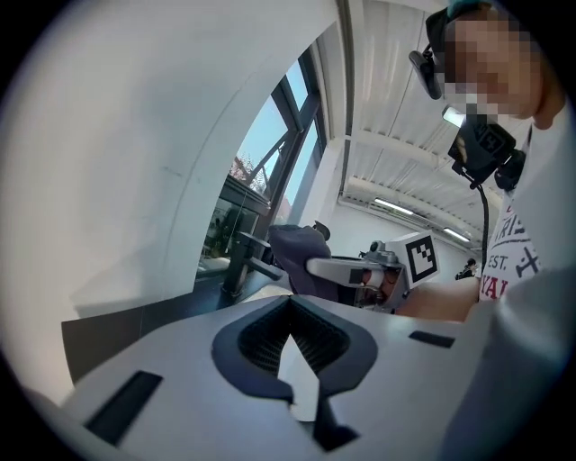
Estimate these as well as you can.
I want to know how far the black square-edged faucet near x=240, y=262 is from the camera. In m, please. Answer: 0.358m
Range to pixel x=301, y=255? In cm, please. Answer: 18.6cm
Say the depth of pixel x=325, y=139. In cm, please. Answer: 186.0cm
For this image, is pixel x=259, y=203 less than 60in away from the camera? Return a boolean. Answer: True
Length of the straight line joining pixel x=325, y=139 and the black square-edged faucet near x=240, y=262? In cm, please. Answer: 224.9cm
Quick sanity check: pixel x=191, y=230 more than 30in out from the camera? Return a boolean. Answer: False
